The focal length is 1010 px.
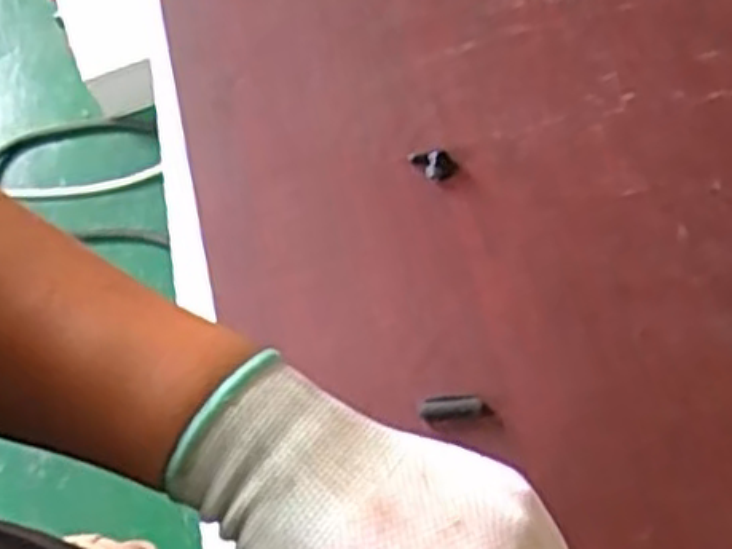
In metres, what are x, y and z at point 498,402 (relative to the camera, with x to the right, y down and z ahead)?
(0.087, 0.084, 0.659)

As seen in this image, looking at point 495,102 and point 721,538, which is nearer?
point 721,538

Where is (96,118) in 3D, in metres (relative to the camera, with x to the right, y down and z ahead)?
(-0.418, -0.241, 1.578)

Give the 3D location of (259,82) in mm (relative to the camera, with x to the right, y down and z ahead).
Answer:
(-82, -148, 779)

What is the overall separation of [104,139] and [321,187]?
936mm

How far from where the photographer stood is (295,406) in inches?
13.15

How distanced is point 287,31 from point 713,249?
36.7cm

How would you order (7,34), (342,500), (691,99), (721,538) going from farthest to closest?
1. (7,34)
2. (691,99)
3. (721,538)
4. (342,500)

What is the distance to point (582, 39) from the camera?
2.526 ft

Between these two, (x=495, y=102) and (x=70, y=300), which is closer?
(x=70, y=300)

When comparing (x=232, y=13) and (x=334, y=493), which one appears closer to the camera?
(x=334, y=493)

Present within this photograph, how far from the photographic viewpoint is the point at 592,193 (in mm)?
712

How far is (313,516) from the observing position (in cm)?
31.0

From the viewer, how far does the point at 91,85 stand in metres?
1.554

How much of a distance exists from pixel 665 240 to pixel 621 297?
5.5cm

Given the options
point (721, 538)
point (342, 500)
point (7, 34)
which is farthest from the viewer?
point (7, 34)

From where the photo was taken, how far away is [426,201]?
2.371 ft

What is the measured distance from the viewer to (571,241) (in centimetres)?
70.0

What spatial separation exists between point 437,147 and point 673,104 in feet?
0.583

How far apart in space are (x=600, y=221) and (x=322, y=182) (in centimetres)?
20.1

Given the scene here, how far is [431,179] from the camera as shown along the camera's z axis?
28.58 inches

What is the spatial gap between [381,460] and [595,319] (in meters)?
0.379

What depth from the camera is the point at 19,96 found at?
1634 mm
